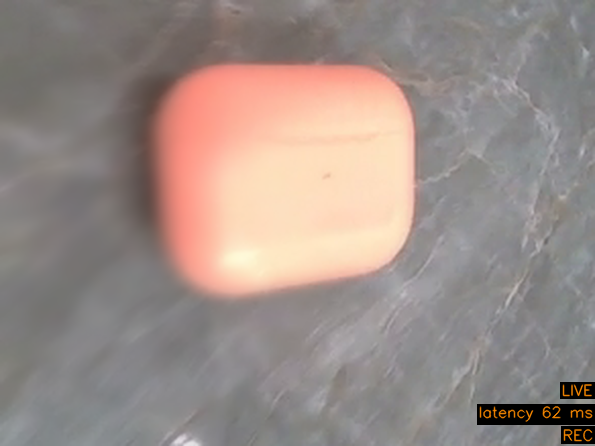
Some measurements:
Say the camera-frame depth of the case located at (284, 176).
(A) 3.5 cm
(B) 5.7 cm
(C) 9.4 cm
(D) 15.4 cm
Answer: (D) 15.4 cm
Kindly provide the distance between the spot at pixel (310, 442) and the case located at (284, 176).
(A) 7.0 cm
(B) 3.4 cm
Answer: (A) 7.0 cm
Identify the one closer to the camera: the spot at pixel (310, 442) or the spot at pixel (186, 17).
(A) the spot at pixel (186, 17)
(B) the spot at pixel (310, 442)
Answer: (A) the spot at pixel (186, 17)
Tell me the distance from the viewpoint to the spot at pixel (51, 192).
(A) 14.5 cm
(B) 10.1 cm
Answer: (A) 14.5 cm
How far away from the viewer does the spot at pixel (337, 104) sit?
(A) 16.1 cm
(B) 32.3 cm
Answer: (A) 16.1 cm
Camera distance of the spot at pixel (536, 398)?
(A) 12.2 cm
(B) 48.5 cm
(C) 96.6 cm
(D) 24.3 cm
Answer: (D) 24.3 cm
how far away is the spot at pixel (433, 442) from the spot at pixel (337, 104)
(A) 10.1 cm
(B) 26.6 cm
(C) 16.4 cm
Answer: (A) 10.1 cm
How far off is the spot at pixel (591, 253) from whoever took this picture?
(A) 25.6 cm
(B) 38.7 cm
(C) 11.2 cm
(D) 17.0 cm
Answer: (A) 25.6 cm
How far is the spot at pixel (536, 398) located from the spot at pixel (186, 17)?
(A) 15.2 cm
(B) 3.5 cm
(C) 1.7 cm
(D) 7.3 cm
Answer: (A) 15.2 cm
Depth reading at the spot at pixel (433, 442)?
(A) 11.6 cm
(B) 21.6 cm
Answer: (B) 21.6 cm
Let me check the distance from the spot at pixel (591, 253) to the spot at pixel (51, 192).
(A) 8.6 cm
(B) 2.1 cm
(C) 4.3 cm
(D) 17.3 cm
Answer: (D) 17.3 cm
